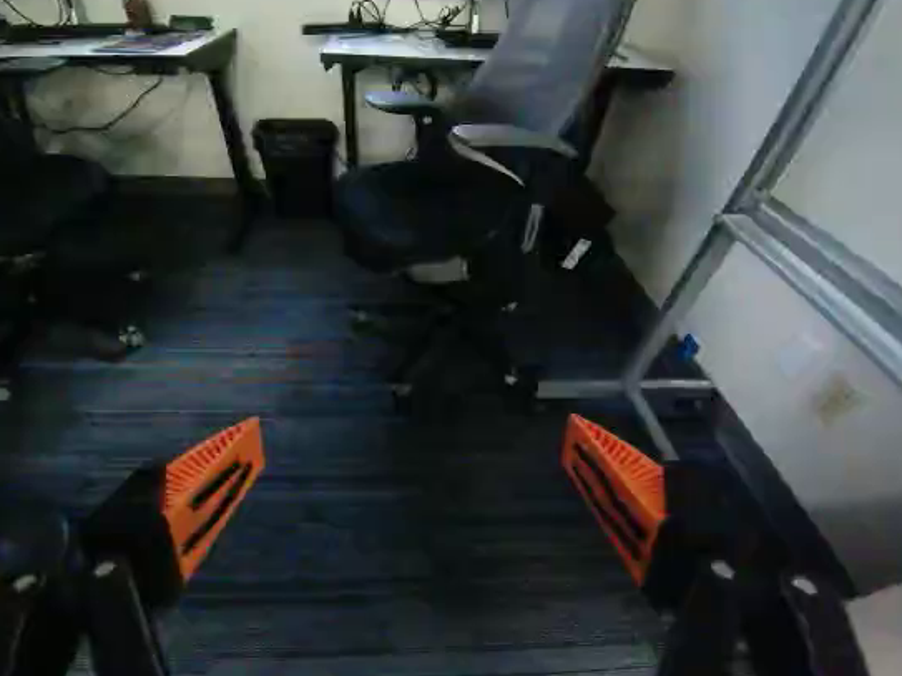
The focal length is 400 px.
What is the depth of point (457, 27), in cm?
165.3
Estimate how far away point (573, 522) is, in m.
0.990
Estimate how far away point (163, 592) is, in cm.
11.8
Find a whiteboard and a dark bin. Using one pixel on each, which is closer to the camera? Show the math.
Whiteboard: at (854, 175), depth ≈ 79.9 cm
Dark bin: at (298, 146), depth ≈ 181.0 cm
Depths: 79.9 < 181.0
Closer: whiteboard
